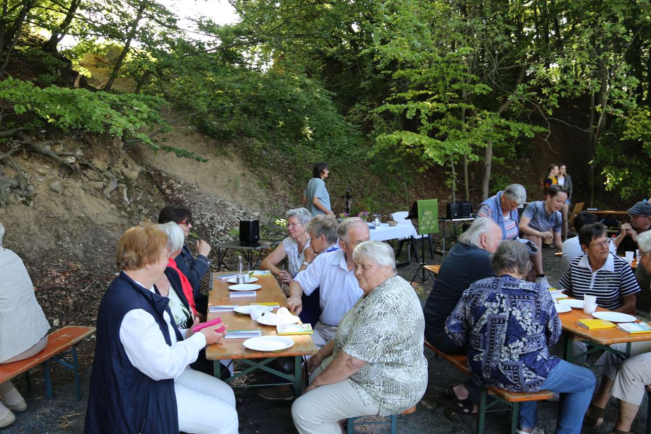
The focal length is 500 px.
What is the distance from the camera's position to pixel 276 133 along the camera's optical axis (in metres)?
11.0

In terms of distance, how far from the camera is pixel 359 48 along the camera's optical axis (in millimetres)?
12649

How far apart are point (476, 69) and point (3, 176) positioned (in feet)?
30.6

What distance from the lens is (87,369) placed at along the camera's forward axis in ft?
13.6

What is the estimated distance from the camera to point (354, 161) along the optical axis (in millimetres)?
12330

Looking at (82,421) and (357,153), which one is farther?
(357,153)

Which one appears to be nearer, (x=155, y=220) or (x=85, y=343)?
(x=85, y=343)

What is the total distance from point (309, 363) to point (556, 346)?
7.01 ft

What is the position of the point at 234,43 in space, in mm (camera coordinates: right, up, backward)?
(-1445, 2747, -7939)

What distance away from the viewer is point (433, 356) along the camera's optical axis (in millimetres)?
4528

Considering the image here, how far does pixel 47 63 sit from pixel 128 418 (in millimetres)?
7539

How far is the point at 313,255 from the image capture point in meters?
4.19

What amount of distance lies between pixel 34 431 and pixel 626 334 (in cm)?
373

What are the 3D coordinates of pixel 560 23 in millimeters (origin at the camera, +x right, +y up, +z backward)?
(5494, 4524, -12182)

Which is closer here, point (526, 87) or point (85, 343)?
point (85, 343)

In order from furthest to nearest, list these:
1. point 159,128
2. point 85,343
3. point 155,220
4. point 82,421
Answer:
point 159,128 → point 155,220 → point 85,343 → point 82,421

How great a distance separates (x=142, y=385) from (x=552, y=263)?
798cm

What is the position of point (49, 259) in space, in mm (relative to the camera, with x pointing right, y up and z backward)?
(-3476, -534, -6086)

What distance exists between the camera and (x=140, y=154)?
29.9 ft

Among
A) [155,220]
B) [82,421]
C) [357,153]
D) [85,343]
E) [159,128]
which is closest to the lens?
[82,421]

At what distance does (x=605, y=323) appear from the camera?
3.20m

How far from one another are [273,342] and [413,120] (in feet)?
39.1

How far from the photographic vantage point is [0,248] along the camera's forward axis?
3117mm
